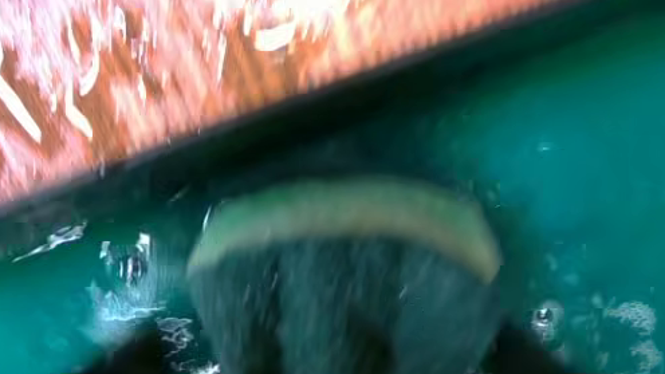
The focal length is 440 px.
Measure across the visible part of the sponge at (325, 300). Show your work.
Physical size ≈ 5.8 cm
Edges: (192, 300), (498, 300)
Apparent size = 498 − 192 = 306 px
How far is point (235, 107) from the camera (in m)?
0.088
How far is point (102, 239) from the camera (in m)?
0.093
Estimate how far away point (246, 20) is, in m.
0.086
